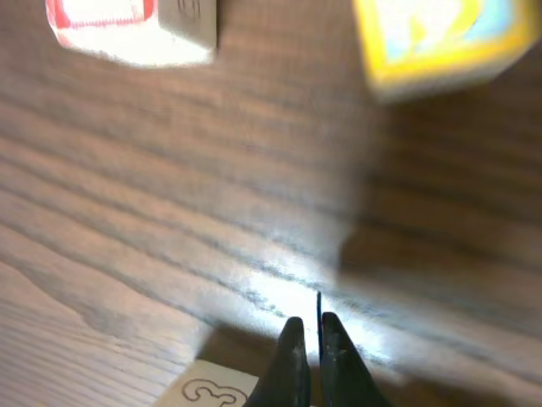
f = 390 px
In this picture, how far from the camera is the spot at pixel (111,340)? Tell me briefly.
Roughly 14.6 centimeters.

what's the real distance the spot at pixel (32,30) to the spot at pixel (325,16)
Tell me briefly.
Straight line: 10.2 centimeters.

Distance between the spot at pixel (111,340) and the spot at pixel (74,158) please
Tell me briefly.
Straight line: 6.7 centimeters.

Relative to the camera, is the spot at pixel (32,30) nearer than the spot at pixel (325,16)? Return a boolean.
false

Is the spot at pixel (396,167) less than 18 centimeters from the camera? Return a boolean.
true

Between the spot at pixel (74,158) and the spot at pixel (271,388), what's closest to the camera? Tell me briefly.
Should be the spot at pixel (271,388).

Distance between the spot at pixel (271,388) and the spot at pixel (396,167) please
Answer in a sentence.
It comes to 6.7 centimeters.

